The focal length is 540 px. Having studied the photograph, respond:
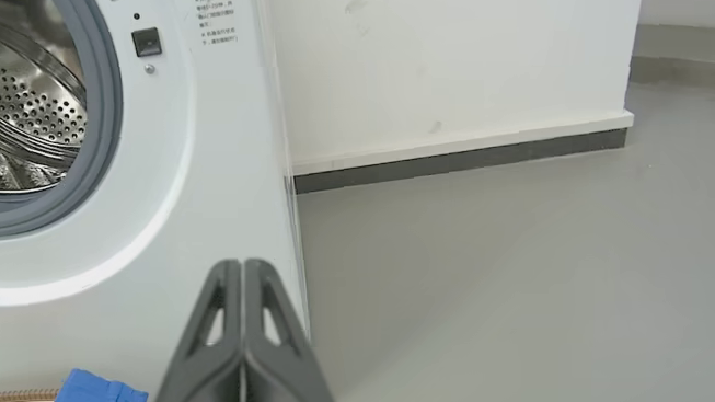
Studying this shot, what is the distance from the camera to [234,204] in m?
0.51

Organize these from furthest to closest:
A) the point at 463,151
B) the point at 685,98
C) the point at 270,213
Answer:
the point at 685,98
the point at 463,151
the point at 270,213

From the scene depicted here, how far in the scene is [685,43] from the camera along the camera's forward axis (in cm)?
155.2

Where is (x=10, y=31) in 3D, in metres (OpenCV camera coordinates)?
(-0.522, -0.264, 0.752)

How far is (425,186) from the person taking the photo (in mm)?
1175

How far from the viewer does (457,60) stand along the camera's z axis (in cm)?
109.8

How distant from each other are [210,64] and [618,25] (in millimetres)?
909

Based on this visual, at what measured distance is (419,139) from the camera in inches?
45.85

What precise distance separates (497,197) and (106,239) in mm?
781

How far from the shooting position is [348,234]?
1.05 meters

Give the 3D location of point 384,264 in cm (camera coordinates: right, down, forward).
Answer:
(4.4, 10.9, 95.8)

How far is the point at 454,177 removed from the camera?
1.20m

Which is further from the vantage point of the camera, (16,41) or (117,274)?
(16,41)

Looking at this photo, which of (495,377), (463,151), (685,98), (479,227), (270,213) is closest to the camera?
(270,213)

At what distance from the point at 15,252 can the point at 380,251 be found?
0.62 m

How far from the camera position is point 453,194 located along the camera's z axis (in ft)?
3.75

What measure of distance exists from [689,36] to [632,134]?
1.567ft

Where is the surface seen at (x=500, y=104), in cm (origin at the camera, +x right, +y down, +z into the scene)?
(26.8, -18.5, 115.3)

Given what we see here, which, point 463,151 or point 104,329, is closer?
point 104,329

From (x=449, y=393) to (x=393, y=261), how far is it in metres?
0.29

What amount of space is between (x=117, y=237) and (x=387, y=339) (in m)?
0.43

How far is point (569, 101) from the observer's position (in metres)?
1.17
